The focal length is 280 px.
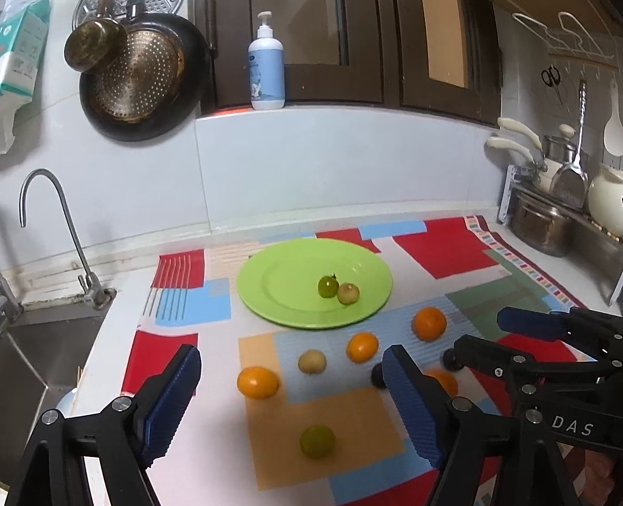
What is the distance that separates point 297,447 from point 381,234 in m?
0.422

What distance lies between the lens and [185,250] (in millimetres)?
466

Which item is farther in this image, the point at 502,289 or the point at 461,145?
the point at 461,145

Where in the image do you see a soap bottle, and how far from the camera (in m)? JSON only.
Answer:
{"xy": [266, 71], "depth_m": 0.384}

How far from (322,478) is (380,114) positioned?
1.765 feet

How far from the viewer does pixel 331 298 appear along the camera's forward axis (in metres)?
0.369

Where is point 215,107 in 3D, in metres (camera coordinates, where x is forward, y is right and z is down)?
(0.441, -0.171, -0.271)

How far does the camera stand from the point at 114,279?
42.4cm

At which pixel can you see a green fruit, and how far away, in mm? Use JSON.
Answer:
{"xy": [328, 286], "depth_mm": 363}

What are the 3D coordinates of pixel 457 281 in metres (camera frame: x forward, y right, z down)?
(0.405, 0.237, 0.042)

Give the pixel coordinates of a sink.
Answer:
(0, 375)

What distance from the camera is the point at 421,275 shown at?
0.422 m

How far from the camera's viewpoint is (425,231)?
55.1 centimetres

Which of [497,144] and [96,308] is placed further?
[497,144]

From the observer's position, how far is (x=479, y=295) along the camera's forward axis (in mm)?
372

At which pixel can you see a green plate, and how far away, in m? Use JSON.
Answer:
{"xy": [277, 279], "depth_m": 0.406}

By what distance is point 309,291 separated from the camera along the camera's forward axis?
383mm

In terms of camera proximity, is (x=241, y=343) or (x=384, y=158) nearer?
(x=241, y=343)

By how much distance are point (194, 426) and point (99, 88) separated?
47.3 centimetres

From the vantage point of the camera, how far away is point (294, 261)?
447 mm

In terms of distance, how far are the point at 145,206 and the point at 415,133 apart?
0.528 metres
